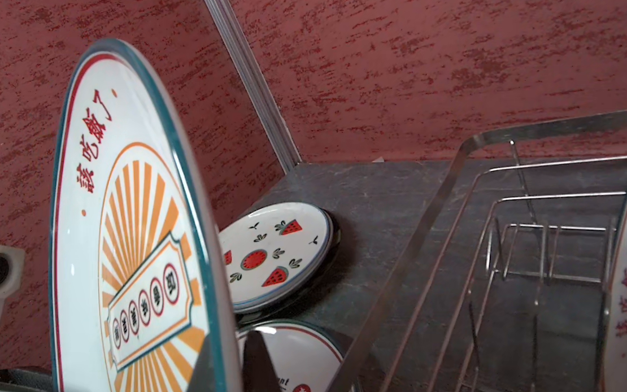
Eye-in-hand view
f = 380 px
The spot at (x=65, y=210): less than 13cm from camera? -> no
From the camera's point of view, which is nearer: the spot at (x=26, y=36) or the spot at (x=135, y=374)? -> the spot at (x=135, y=374)
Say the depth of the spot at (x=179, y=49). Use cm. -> 70.8cm
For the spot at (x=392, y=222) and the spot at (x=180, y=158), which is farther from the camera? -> the spot at (x=392, y=222)
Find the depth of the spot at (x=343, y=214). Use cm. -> 61.7cm
